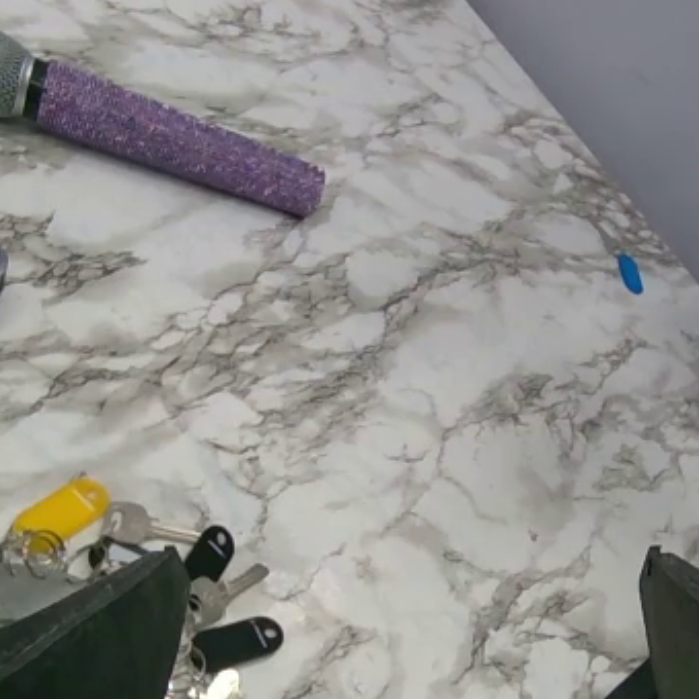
Counting only the direction the gripper points, the keys seen at [225, 636] is ahead of the jaw tips by 4 inches.
The horizontal offset in the image from the tool tip to the keys seen at [225, 636] is 4 inches to the left.
